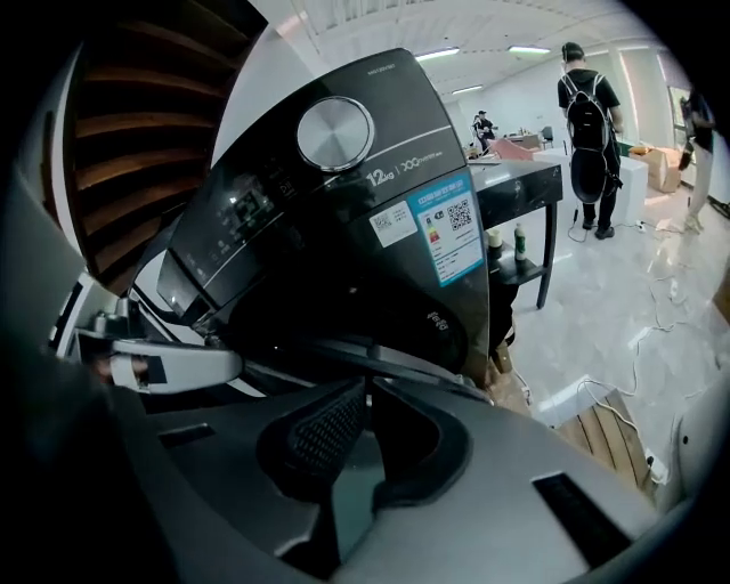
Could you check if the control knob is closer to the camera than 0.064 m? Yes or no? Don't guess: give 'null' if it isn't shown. No
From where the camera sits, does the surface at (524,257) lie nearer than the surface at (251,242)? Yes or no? No
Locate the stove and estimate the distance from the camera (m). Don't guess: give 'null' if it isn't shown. null
